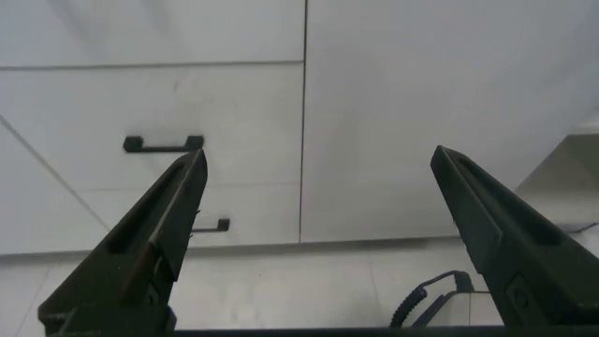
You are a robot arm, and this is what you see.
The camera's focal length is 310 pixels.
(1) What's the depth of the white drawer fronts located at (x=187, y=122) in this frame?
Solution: 412 millimetres.
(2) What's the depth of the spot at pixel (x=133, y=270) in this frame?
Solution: 75 millimetres.
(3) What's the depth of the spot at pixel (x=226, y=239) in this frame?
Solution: 660 millimetres.
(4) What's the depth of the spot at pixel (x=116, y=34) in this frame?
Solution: 316 millimetres.
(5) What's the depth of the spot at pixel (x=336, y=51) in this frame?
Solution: 337 millimetres.
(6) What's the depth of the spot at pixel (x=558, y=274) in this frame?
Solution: 71 millimetres.
